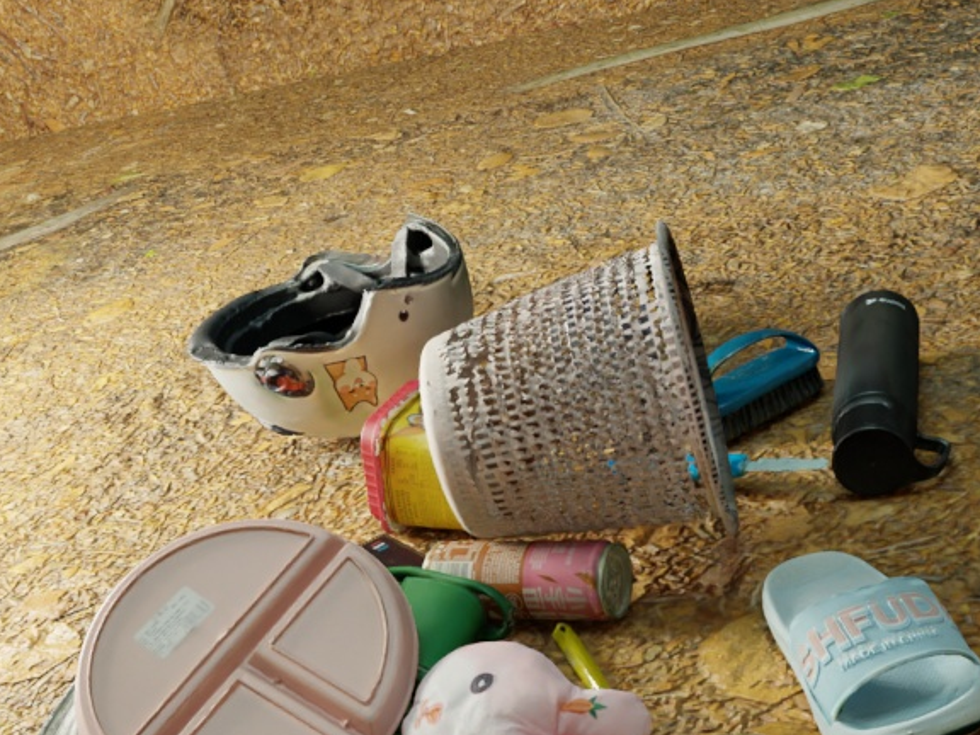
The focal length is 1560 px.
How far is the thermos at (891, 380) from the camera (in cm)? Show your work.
Edge pixels: (888, 290), (887, 495)
Real size across the view: about 16.3 cm
Size in pixels = sqrt((888 - 887)^2 + (495 - 290)^2) = 205 px
Depth = focal length * real size / size in pixels = 1560 * 16.3 / 205 = 124.0 cm
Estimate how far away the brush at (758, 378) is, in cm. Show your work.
Edge pixels: (716, 401), (817, 348)
Real size across the view: about 9.6 cm
Size in pixels = sqrt((817 - 716)^2 + (401 - 348)^2) = 114 px
Depth = focal length * real size / size in pixels = 1560 * 9.6 / 114 = 131.4 cm
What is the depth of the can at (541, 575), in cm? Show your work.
Edge pixels: (422, 567), (632, 567)
Real size across the view: about 15.1 cm
Size in pixels = 632 - 422 = 210 px
Depth = focal length * real size / size in pixels = 1560 * 15.1 / 210 = 112.2 cm
